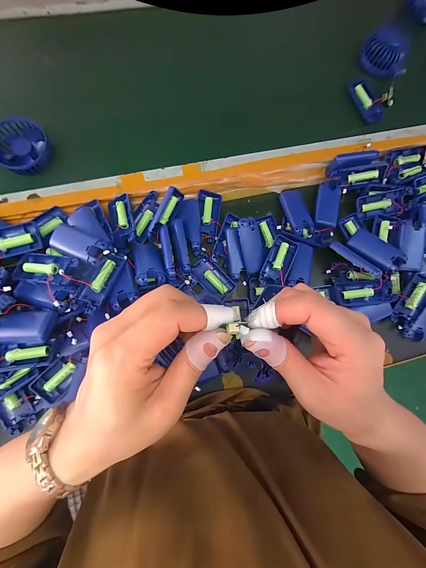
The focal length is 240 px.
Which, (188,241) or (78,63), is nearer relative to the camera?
(188,241)

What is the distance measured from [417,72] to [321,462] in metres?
0.806

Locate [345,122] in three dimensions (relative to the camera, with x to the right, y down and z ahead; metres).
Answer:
(0.260, -0.317, 0.469)

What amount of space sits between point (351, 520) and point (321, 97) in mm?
604

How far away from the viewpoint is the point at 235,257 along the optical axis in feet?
1.364

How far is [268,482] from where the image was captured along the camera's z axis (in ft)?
0.687

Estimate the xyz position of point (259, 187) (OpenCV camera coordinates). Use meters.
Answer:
(0.088, -0.184, 0.456)

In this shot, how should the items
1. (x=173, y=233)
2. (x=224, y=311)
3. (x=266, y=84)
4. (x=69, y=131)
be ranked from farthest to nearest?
(x=69, y=131)
(x=266, y=84)
(x=173, y=233)
(x=224, y=311)

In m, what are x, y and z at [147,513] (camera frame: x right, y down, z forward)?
(-0.052, 0.182, 0.189)

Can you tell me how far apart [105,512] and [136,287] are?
0.251m

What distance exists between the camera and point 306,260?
433 millimetres

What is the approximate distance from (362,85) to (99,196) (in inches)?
21.93

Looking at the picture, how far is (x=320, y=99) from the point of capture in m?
0.449

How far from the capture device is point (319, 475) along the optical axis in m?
0.220

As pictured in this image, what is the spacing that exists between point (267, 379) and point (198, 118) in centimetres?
52.4

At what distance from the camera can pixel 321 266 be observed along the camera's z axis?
1.466 feet

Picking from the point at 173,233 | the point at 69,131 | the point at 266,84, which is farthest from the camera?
the point at 69,131

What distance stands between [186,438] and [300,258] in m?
0.327

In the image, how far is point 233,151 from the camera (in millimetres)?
509

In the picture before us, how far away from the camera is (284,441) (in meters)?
0.258

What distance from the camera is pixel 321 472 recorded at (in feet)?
0.735

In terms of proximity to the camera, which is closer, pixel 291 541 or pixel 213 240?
pixel 291 541

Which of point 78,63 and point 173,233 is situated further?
point 78,63
